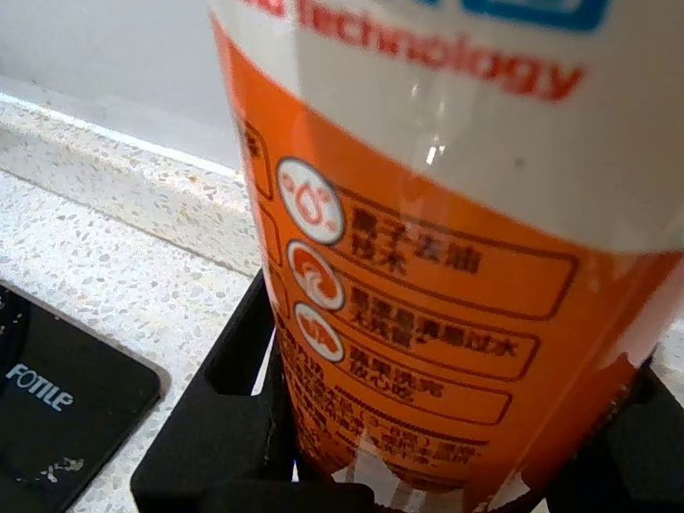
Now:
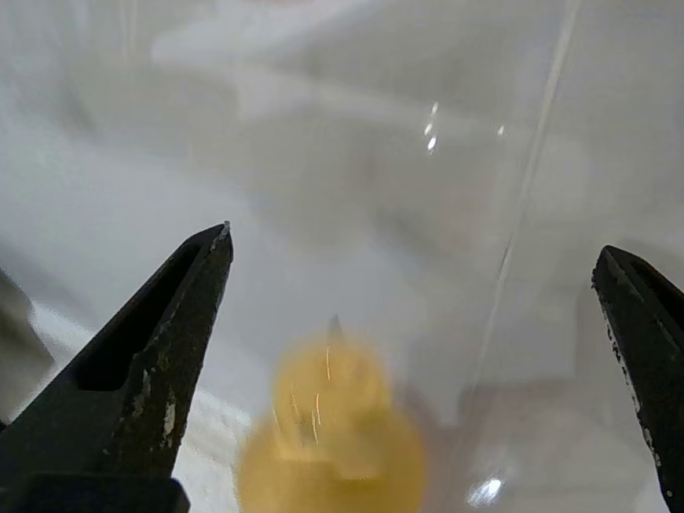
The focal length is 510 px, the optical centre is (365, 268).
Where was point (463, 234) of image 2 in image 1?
out of view
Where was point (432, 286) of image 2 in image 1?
out of view
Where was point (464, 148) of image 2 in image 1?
out of view
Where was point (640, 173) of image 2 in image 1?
out of view
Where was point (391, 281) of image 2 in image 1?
out of view
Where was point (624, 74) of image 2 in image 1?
out of view
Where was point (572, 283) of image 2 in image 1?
out of view
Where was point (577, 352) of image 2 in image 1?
out of view
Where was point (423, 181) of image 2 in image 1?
out of view
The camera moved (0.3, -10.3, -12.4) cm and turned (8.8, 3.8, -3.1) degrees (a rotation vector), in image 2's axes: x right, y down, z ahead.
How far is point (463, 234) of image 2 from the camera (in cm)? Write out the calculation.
Same point in image 1: out of view, so can't triangulate
Estimated depth: about 18.9 cm
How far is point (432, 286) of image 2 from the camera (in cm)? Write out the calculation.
Same point in image 1: out of view, so can't triangulate
Estimated depth: about 20.4 cm
